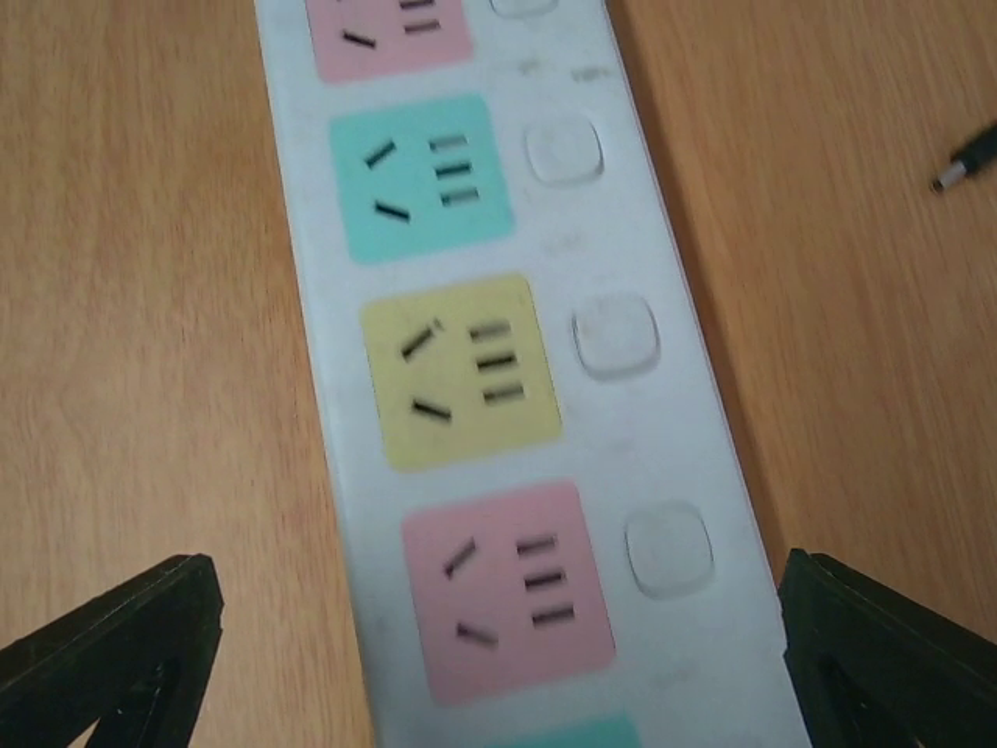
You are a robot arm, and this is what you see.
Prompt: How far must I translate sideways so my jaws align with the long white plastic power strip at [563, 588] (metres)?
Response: right by 0.012 m

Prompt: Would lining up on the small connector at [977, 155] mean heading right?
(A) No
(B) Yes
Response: (B)

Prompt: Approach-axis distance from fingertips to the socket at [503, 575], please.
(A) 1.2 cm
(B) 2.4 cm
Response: (A)

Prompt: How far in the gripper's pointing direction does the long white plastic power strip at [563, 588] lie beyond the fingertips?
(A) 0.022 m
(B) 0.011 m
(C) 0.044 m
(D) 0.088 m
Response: (B)

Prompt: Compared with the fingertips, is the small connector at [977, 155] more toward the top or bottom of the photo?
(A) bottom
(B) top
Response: (B)

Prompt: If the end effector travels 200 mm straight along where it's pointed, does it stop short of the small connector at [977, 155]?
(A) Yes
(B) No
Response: (B)

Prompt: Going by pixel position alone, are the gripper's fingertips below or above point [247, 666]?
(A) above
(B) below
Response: (A)

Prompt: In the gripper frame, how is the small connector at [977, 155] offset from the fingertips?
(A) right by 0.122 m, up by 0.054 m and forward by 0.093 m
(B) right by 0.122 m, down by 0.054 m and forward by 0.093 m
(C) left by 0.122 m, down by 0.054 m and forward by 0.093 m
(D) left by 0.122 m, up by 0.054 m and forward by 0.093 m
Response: (A)

